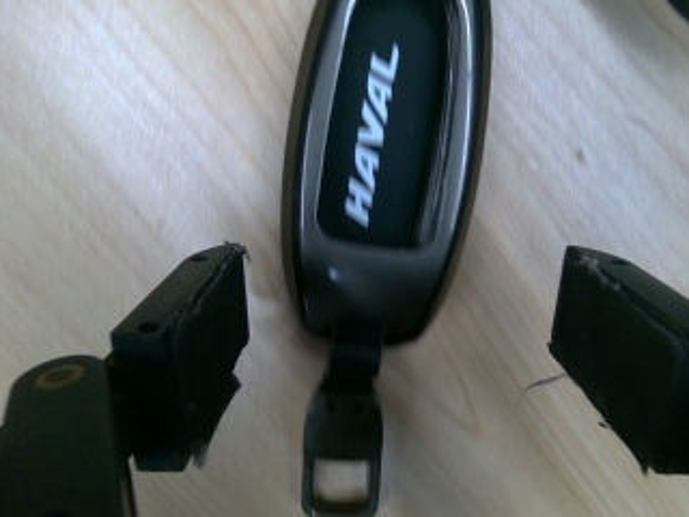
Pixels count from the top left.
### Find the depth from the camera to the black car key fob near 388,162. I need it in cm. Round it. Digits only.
10

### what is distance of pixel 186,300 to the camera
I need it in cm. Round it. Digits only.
7

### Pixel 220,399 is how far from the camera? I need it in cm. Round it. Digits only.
8

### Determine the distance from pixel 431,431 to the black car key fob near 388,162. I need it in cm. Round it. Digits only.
8

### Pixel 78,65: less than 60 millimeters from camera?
No.

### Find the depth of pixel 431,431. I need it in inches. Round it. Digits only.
5

